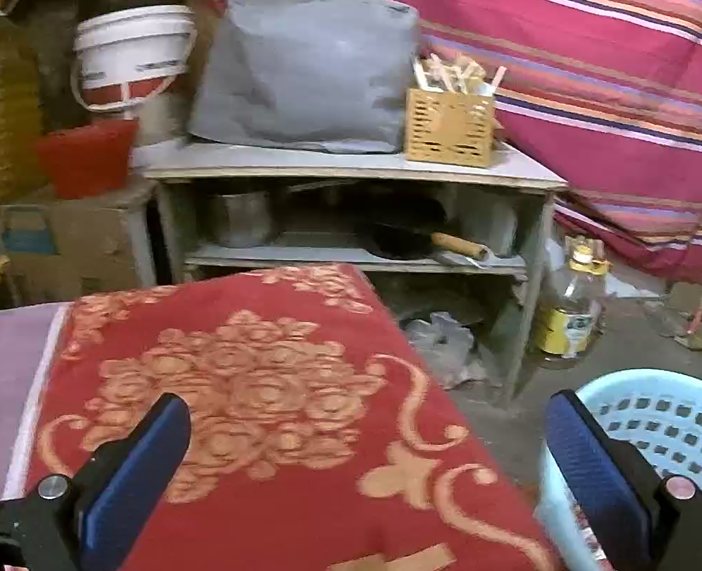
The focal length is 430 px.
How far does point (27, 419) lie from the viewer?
0.275 m

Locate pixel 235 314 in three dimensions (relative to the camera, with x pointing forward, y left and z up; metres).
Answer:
(0.422, 0.115, -0.028)

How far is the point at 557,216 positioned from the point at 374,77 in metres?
0.734

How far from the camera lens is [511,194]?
785mm

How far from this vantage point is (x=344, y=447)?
280mm

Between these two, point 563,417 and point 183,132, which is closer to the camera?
point 563,417

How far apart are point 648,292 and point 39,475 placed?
171.1 centimetres

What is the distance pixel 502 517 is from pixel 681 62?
4.342ft

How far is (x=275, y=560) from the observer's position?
205 millimetres

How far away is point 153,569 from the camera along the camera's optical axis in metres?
0.190

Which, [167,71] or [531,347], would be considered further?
[531,347]

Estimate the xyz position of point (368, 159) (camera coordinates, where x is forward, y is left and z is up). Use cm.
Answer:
(75.0, -3.1, 22.3)

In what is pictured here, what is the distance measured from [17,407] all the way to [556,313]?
109.1cm

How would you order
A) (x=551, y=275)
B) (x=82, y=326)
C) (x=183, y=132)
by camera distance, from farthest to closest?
(x=551, y=275), (x=183, y=132), (x=82, y=326)

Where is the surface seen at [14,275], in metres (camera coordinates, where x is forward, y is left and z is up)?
(0.694, 0.688, 0.016)

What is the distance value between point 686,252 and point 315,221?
1258 mm

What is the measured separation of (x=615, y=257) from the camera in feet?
4.096

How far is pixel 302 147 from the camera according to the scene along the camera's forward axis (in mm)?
812

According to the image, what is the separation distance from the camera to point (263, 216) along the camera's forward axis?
34.87 inches

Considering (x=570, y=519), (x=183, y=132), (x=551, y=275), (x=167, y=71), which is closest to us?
(x=570, y=519)

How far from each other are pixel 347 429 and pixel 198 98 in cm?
84.5

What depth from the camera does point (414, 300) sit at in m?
1.044

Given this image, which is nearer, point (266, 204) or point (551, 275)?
point (266, 204)
